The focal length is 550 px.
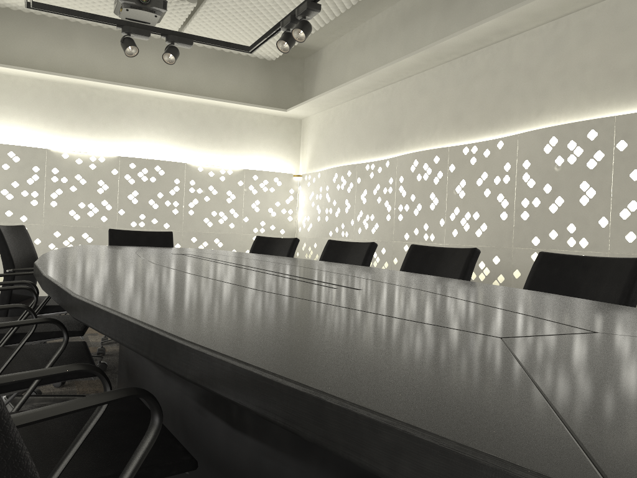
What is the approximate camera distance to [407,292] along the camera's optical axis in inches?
48.3

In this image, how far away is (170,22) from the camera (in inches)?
182

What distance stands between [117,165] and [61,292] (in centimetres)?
426

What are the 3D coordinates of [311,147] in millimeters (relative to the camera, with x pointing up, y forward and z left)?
(945, 5723, 74)

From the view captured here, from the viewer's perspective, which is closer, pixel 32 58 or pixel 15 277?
pixel 15 277

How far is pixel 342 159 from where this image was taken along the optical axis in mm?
5122

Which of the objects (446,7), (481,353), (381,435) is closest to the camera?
(381,435)

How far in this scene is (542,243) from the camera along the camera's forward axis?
299 cm

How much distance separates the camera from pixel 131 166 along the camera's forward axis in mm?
5177

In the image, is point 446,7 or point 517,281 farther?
point 446,7

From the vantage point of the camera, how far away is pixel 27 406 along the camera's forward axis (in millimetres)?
2318

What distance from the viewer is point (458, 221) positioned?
356 cm

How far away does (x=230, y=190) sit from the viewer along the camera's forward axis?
5476mm

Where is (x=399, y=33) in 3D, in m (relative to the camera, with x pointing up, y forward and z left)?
(1.63, 4.37, -0.64)

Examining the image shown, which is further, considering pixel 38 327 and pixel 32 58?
pixel 32 58

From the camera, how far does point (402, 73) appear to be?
4148 mm

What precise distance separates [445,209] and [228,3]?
88.4 inches

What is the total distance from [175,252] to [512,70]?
87.9 inches

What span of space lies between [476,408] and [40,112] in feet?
17.3

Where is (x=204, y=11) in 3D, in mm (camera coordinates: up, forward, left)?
(1792, 4349, 900)

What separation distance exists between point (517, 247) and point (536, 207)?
0.25 meters

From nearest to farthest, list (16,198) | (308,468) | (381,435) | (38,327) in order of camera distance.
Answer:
(381,435) < (308,468) < (38,327) < (16,198)

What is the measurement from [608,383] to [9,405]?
2.17 metres
